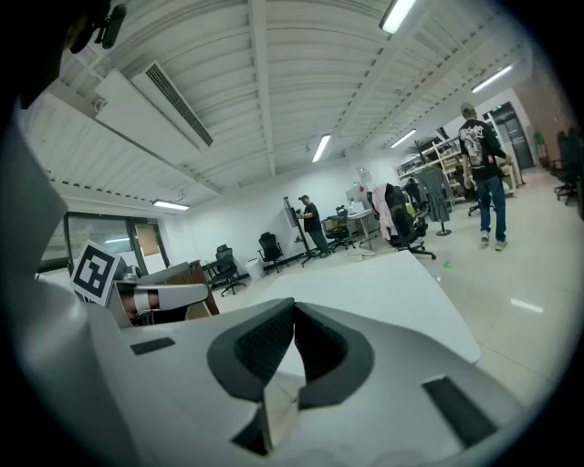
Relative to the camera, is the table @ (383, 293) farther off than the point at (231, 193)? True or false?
False.

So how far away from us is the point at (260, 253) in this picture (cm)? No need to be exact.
Close to 373 centimeters.

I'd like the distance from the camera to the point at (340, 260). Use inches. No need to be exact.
About 108 inches.

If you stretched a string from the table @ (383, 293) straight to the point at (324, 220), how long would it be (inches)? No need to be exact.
Estimated: 123 inches.

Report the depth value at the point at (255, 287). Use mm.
It's 2996 millimeters away.

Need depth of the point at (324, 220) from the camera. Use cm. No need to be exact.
Roughly 343 centimeters from the viewpoint.

